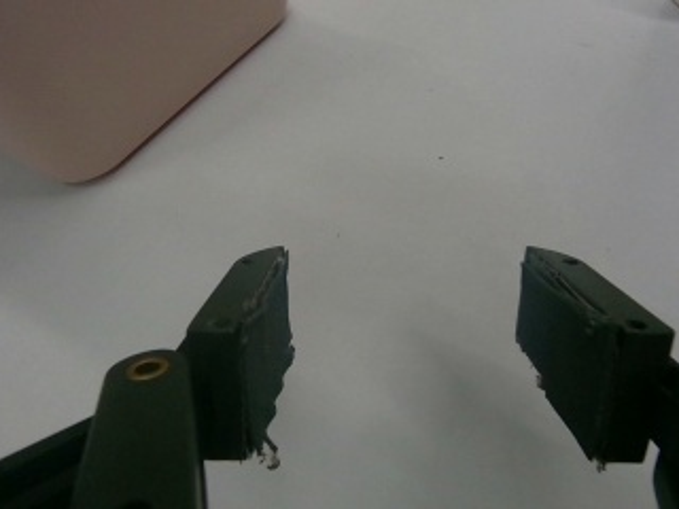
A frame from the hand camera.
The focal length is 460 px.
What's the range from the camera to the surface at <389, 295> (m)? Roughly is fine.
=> 0.15
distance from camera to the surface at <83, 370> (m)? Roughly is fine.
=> 0.14
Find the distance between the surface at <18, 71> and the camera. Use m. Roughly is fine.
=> 0.14
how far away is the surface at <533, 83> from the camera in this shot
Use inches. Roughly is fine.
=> 7
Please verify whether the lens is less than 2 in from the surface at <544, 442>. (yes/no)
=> No
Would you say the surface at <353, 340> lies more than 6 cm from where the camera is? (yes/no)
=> Yes
